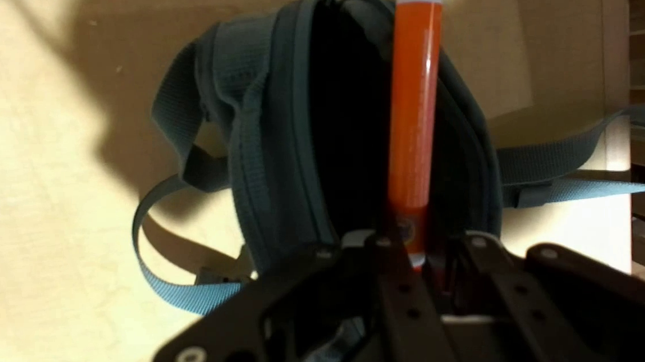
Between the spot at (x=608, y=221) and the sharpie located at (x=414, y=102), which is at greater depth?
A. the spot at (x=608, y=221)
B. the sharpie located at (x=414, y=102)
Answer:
A
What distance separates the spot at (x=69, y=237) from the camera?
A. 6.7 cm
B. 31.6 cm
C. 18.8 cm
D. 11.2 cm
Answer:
B
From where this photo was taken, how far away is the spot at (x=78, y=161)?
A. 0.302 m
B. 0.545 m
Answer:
A
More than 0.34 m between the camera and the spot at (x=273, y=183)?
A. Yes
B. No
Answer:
B
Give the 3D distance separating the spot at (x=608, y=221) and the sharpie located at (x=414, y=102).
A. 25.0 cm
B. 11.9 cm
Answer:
A
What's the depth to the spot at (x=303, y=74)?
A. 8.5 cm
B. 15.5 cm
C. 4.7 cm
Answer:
B
